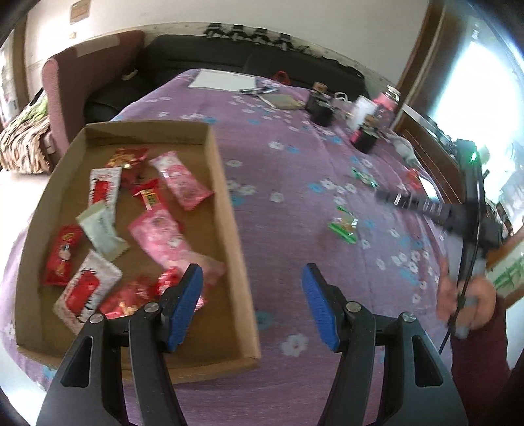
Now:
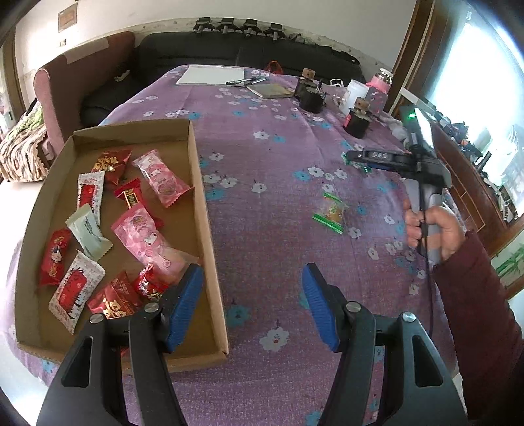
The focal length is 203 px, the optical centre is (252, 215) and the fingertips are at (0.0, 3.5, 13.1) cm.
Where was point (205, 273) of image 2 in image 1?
[230, 279]
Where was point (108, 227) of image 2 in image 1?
[124, 226]
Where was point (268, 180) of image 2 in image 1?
[285, 190]
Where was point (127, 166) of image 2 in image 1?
[144, 165]
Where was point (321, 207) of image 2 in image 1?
[334, 219]
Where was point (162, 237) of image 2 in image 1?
[186, 240]
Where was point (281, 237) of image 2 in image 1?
[299, 246]
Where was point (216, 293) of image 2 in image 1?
[244, 299]
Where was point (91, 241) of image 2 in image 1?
[106, 240]
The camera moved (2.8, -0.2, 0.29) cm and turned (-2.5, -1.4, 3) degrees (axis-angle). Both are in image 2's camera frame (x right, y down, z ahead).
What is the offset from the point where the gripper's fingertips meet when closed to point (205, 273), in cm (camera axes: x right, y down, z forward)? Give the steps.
In image 1: (230, 279)
Lens distortion: small
With the camera's turn undone = (230, 279) rotated by (2.5, 1.4, -3) degrees = (238, 270)
Shift in x = 238 - 205 = 33 px
Pixels from centre = 238 - 252 = -14 px
Depth = (focal length × move right - pixels from centre × move ahead) / shift = (203 × 2.8 - (-14) × 0.29) / 33 = (568.4 - (-4.06)) / 33 = 572.46 / 33 = 17.3 cm
Right of the camera ≈ -4.2 cm
Down from the camera ≈ 5.2 cm
Offset = (right, down, depth) - fingertips = (-4.2, 5.2, 17.3) - (0.0, 3.5, 13.1) = (-4.2, 1.7, 4.2) cm
If I closed now, would that point be between the fingertips? no
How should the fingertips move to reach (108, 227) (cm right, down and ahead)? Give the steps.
In image 1: (124, 226)
Lens distortion: too large to triangulate
Depth by eye ≈ 17.2 cm
Right of the camera ≈ -15.1 cm
Down from the camera ≈ 1.3 cm
Offset = (right, down, depth) - fingertips = (-15.1, 1.3, 17.2) - (0.0, 3.5, 13.1) = (-15.1, -2.2, 4.1) cm
If I closed now, would that point be between the fingertips? no
